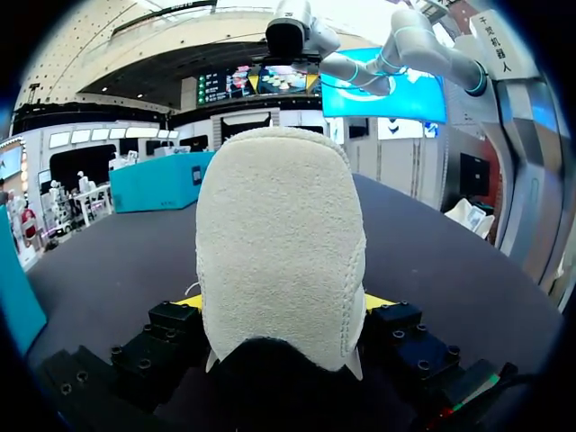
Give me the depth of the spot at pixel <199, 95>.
4.89m
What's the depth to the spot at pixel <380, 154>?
4.10m
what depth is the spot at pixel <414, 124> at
2.79m
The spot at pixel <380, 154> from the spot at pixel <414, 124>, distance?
1.36m
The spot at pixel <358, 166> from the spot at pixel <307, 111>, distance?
2.56m
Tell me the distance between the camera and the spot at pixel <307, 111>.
5.52m
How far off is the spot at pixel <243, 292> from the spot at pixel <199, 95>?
7.03m
